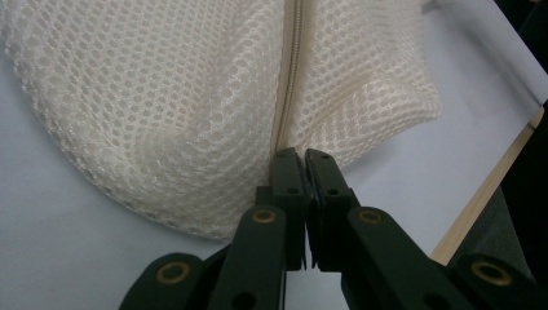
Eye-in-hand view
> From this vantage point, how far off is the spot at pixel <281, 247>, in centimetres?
6.2 centimetres
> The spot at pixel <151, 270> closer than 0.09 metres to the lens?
yes
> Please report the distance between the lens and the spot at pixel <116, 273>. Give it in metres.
0.111 metres
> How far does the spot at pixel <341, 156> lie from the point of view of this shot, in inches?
5.6 inches
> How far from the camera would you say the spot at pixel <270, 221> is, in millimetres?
71 millimetres
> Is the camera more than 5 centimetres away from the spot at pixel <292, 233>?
yes
